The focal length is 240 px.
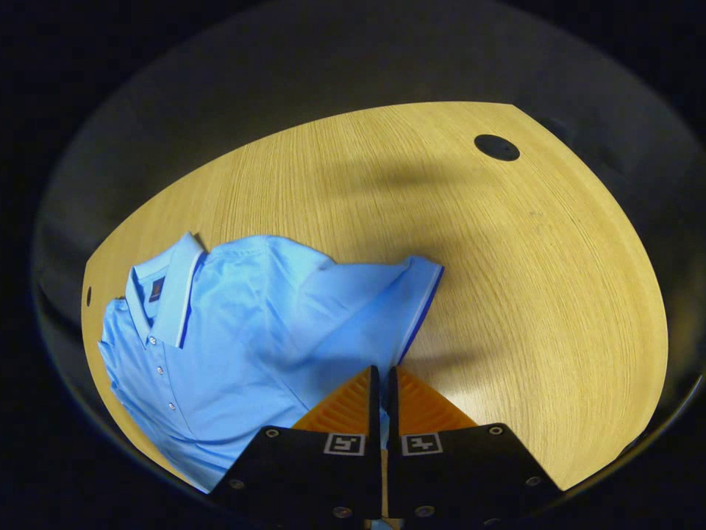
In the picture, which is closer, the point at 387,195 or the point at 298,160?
the point at 387,195

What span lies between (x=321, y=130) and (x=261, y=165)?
0.283 feet

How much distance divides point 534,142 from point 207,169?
43.7 cm

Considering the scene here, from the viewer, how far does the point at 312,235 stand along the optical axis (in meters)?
0.184

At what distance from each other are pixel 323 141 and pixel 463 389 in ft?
0.965

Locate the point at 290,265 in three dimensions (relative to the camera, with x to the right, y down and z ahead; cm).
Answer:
(-4.7, 0.0, 17.2)

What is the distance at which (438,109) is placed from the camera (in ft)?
0.756

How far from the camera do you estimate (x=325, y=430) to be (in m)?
0.074

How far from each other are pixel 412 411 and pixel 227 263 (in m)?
0.177

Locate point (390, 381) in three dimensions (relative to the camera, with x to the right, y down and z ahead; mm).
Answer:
(20, 74, 116)

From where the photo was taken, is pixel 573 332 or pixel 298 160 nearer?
pixel 573 332

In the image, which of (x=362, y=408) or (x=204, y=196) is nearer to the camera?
(x=362, y=408)

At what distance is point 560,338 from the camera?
11.3 centimetres

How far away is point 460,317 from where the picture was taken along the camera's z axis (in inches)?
5.45

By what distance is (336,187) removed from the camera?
0.656ft

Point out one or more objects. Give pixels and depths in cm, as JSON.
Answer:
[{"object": "wooden table", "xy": [532, 294], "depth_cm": 13.2}]

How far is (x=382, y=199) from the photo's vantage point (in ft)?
0.609

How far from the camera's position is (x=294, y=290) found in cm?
16.5
